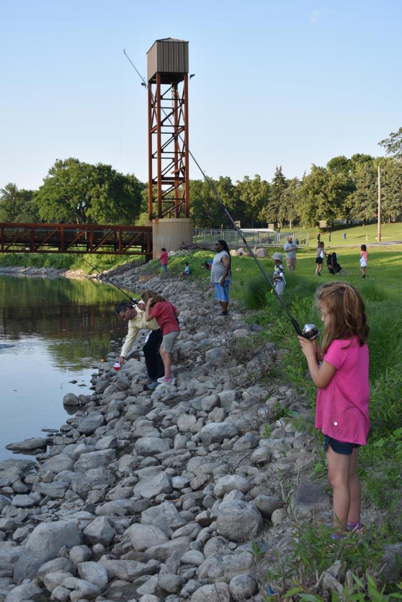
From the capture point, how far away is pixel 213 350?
430 inches

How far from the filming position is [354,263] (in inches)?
1045

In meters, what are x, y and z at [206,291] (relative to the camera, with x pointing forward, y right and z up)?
(22.00, 0.21, 0.34)

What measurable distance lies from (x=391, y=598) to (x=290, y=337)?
6235 millimetres

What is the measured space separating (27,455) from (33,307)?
65.3 feet

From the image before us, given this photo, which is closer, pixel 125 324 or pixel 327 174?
pixel 125 324

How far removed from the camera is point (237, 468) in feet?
20.1

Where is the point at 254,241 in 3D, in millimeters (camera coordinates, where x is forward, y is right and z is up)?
(43812, 3762, 4176)

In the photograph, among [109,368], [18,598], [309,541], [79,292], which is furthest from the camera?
[79,292]

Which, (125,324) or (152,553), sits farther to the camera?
(125,324)

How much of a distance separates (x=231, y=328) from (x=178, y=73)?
3102cm

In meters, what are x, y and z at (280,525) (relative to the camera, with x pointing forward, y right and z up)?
(4.77, 0.61, -1.72)

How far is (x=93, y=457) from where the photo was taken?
7.51m

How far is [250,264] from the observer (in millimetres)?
24672

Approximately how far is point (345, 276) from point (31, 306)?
14722 mm

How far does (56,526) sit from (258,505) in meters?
1.74

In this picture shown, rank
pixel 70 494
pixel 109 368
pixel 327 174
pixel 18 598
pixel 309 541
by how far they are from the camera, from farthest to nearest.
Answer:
pixel 327 174 > pixel 109 368 > pixel 70 494 > pixel 18 598 > pixel 309 541

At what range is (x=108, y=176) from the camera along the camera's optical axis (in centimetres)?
6900

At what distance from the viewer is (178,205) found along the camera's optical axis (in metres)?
43.0

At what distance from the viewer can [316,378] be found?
13.0 ft

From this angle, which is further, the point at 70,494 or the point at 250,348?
the point at 250,348

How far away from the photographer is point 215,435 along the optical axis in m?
7.18

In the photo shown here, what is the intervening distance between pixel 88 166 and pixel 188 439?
213ft
